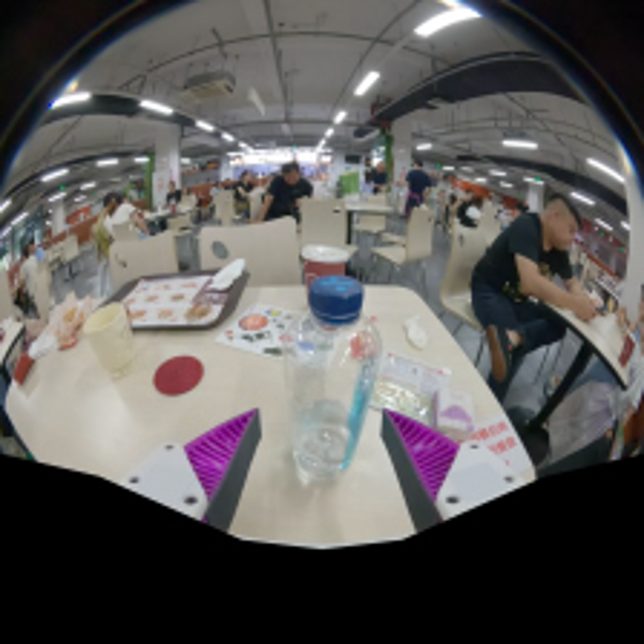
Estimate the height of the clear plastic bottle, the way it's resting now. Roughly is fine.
About 0.21 m

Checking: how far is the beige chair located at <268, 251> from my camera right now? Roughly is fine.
About 0.83 m

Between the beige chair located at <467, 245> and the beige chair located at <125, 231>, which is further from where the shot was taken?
The beige chair located at <125, 231>

